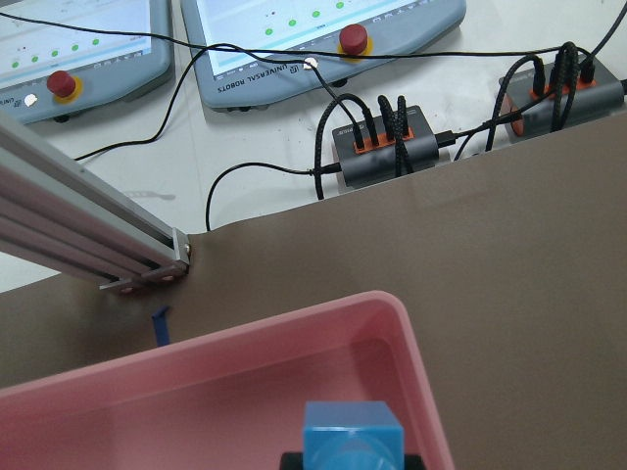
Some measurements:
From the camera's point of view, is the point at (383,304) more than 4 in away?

yes

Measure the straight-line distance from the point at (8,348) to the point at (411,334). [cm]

about 32.9 cm

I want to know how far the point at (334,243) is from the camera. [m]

about 0.340 m

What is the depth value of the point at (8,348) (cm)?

about 36.0 cm

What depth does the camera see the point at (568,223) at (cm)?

about 31.5 cm

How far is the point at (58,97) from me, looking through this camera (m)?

about 0.546 m

